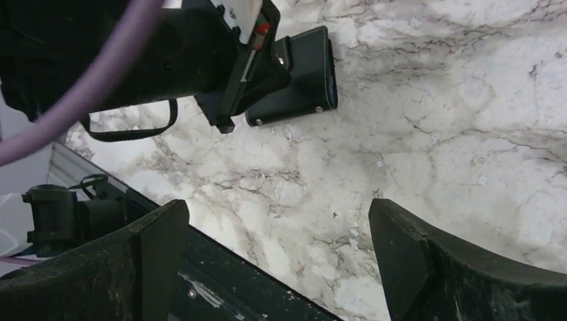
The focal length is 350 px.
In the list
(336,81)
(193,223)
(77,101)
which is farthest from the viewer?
(193,223)

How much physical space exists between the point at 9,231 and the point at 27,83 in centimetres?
31.2

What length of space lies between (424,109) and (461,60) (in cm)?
4.6

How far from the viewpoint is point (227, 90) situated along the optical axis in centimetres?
23.6

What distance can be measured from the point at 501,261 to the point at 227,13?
19.2cm

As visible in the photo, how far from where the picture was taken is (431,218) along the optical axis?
279 mm

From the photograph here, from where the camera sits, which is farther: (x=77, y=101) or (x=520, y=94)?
(x=520, y=94)

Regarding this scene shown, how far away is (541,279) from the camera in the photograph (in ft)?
0.201

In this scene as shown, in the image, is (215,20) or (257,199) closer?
(215,20)

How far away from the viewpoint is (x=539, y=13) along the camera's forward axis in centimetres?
23.9

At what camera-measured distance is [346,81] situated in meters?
0.329

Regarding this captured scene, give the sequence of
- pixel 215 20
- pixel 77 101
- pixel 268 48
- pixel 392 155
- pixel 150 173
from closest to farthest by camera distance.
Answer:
pixel 77 101, pixel 215 20, pixel 268 48, pixel 392 155, pixel 150 173

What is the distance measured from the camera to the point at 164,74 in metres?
0.207

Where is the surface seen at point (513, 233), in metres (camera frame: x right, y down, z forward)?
(0.167, 0.053, 0.245)

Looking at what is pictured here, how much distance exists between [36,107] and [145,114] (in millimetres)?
352

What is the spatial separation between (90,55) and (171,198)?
347 millimetres

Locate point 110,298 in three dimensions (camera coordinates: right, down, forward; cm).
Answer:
(-4.2, 3.3, 8.5)

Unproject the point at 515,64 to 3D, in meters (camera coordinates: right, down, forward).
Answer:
(0.169, -0.070, 0.247)

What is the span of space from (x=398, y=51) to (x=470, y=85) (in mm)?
67

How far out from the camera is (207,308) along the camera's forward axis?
0.430m

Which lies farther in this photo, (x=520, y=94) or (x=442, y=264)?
(x=520, y=94)

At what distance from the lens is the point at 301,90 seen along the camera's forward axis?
0.337 metres

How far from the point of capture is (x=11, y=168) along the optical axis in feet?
2.210
